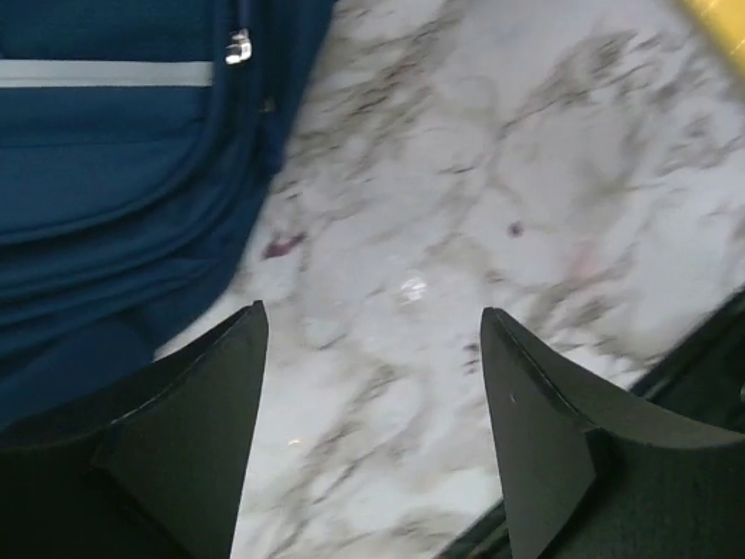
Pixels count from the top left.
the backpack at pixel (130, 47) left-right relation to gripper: left
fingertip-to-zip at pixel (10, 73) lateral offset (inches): 5 to the left
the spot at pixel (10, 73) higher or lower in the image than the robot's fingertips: higher
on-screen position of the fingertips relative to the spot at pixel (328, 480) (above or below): above
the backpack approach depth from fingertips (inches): 5
